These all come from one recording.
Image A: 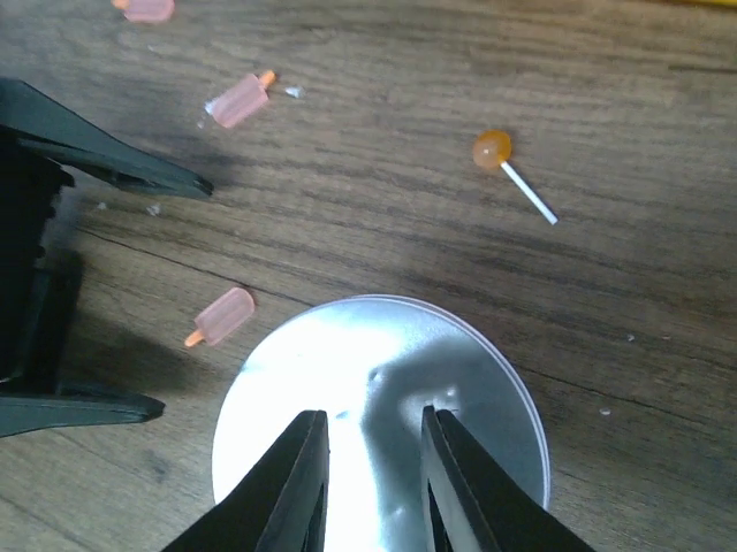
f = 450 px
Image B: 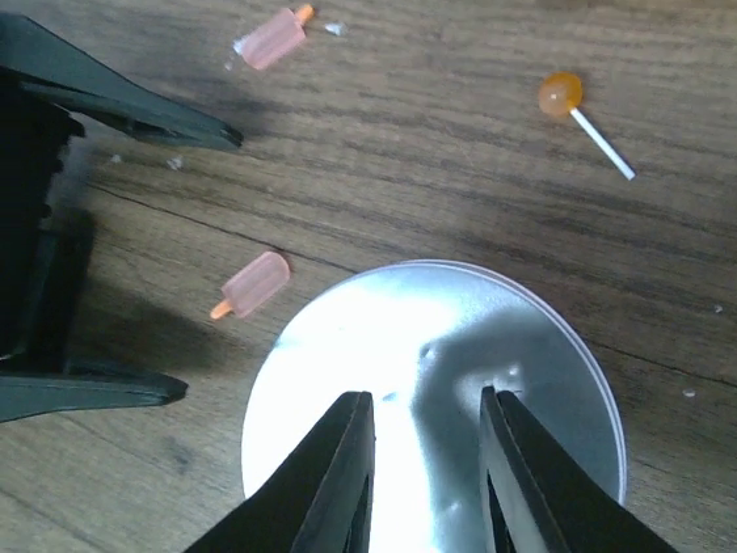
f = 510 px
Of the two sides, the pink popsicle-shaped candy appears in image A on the left.
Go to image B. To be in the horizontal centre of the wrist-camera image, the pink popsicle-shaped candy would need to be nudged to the right.
